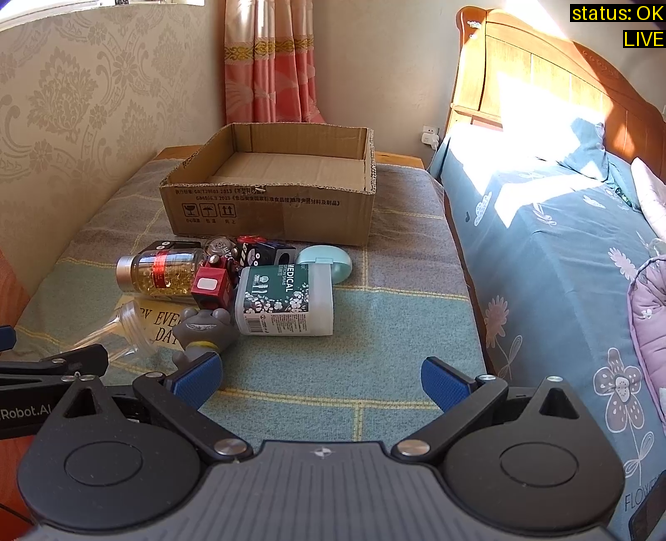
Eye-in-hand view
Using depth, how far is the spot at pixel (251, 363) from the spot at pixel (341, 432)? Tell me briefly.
The distance is about 9.8 centimeters.
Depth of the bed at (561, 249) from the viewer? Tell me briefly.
57.5 centimeters.
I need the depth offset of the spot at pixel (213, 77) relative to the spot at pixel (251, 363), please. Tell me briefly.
The gap is 51.3 centimeters.
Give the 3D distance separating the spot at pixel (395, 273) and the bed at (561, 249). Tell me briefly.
It comes to 54.6 centimeters.
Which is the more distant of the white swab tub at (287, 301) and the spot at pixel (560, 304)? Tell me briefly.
That would be the spot at pixel (560, 304).
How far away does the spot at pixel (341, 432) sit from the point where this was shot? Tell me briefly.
Approximately 22.1 centimeters.
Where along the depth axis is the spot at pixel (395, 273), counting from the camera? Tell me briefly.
Roughly 34.3 centimeters from the viewpoint.
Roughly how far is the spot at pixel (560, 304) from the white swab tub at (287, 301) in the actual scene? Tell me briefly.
57.0 centimeters or so.
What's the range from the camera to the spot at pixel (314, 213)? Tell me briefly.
Somewhere near 33.3 centimeters.
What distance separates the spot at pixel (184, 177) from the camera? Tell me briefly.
Close to 37.1 centimeters.
